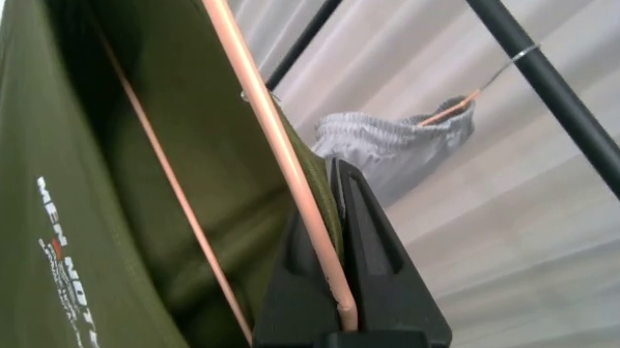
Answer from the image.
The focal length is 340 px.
point-to-point distance the spot at pixel (495, 250)–the spot at pixel (607, 46) (centimeters)	55.1
the spot at pixel (607, 46) observed depth (centimeters)	72.7
the spot at pixel (391, 106) depth (from camera) (centimeters)	118.8
sensor-to-spot at pixel (556, 196) distance (centimeters)	82.7
depth reading for the spot at pixel (495, 250) (centimeters)	94.6
